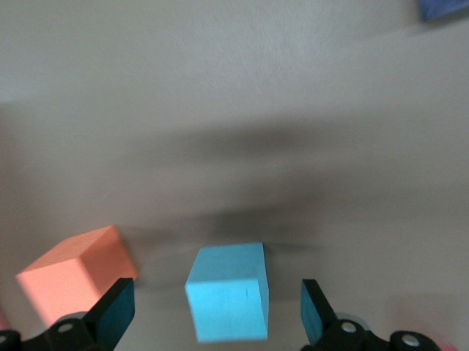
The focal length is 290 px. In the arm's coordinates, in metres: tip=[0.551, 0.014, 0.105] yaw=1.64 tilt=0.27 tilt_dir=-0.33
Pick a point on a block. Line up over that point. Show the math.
Block: at (227, 287)
Spot straight below the gripper: (238, 205)
Gap right in the picture ≈ -0.003 m
Gap up in the picture ≈ -0.043 m
Picture right, in the arm's axes = (cos(yaw), sin(yaw)) = (cos(1.64), sin(1.64)) = (-0.069, 0.998)
Picture up, in the arm's axes = (-sin(yaw), cos(yaw)) = (-0.998, -0.069)
Move = gap right × picture right + gap up × picture up = -0.003 × (-0.069, 0.998) + (-0.043) × (-0.998, -0.069) = (0.043, 0.000) m
New position = tip + move = (0.551, 0.014) + (0.043, 0.000) = (0.594, 0.014) m
Length of the move = √(0.043² + 0.000²) = 0.043 m
Lined up before moving (within 0.02 m)? 0.043 ≥ 0.02, so no
